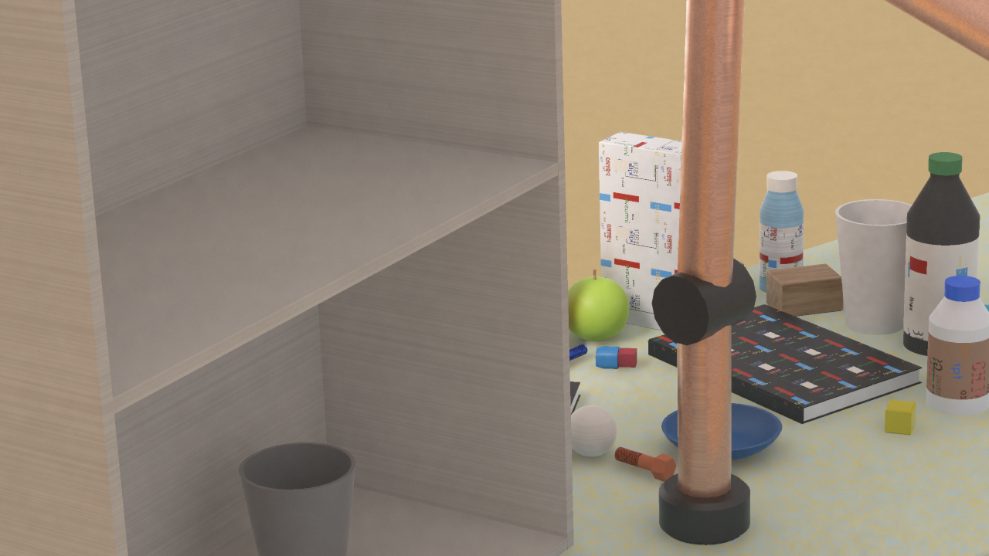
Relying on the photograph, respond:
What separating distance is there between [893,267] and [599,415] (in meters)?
0.39

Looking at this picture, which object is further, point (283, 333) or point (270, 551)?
point (283, 333)

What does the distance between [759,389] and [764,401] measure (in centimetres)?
1.1

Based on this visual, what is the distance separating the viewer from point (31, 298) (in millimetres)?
1266

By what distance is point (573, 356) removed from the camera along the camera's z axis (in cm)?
211.8

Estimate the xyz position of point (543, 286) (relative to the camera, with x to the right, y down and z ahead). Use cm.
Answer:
(3.6, 0.7, 170.4)

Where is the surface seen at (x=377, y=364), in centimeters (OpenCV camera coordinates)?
(-9.2, 6.8, 181.2)

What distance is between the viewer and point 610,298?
2.15m

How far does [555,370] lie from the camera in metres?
1.72

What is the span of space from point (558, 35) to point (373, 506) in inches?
16.90

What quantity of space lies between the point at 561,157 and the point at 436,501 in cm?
32.3

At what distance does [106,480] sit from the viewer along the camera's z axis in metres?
1.28

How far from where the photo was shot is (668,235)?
7.083 feet

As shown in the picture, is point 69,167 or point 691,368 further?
point 691,368

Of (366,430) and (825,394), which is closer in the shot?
(366,430)

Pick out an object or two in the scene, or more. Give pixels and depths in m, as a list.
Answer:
- book [802,366]: 2.061 m
- plug [616,357]: 2.101 m

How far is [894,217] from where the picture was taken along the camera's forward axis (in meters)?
2.19

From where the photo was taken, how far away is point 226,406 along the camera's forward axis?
1741 mm
